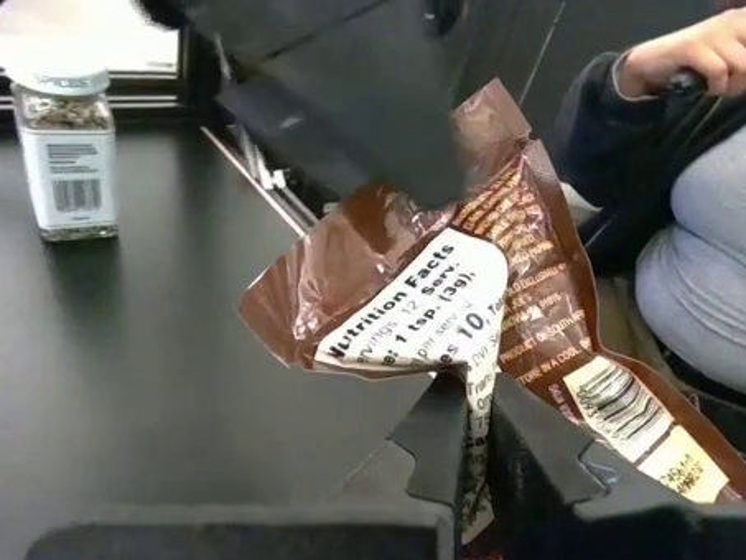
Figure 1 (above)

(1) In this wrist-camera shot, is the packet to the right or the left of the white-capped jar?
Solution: Right
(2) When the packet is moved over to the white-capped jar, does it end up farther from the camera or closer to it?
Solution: Farther
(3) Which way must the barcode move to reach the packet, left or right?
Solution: Right
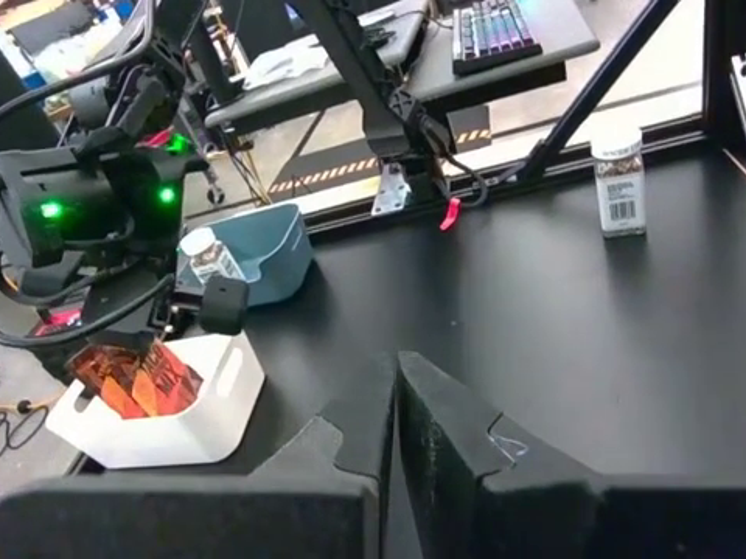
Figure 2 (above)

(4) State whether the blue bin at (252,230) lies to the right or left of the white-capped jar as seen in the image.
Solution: Left
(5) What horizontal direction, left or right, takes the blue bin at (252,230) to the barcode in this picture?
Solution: Right
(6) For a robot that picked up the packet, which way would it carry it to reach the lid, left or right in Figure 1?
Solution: Left
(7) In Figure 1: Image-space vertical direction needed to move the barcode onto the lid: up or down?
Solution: Up
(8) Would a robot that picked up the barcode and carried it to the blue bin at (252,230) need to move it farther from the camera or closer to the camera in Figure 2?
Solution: Farther
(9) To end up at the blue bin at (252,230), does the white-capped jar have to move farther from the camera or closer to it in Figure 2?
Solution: Farther
